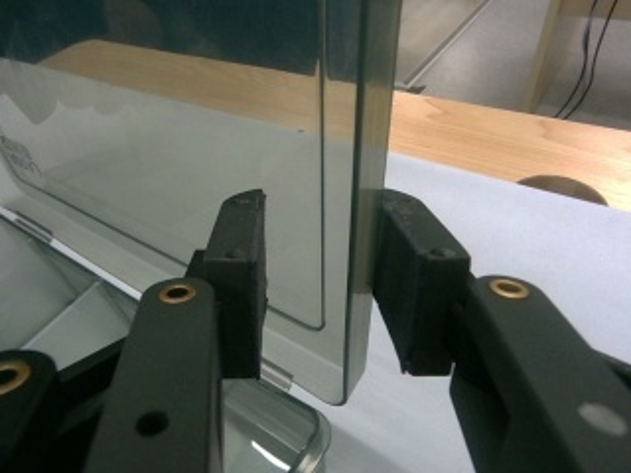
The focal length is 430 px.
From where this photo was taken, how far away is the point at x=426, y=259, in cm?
about 7.5 centimetres
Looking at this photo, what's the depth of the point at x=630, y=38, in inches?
about 62.0 inches
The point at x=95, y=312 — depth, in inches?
about 6.1 inches
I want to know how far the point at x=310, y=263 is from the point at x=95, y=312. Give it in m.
about 0.101 metres
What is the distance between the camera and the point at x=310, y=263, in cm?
about 9.9 centimetres
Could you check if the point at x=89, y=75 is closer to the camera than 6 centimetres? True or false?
false
